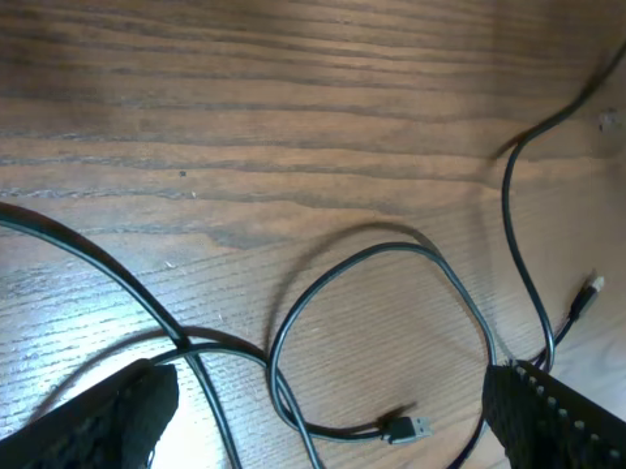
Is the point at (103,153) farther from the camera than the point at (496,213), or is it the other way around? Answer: the point at (496,213)
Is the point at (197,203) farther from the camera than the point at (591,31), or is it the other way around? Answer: the point at (591,31)
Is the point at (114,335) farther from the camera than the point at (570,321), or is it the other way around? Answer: the point at (570,321)
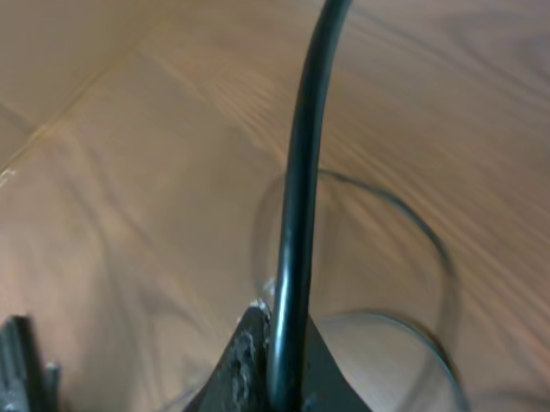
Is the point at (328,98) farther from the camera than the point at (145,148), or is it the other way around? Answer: the point at (145,148)
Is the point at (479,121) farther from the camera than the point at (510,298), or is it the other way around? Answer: the point at (479,121)
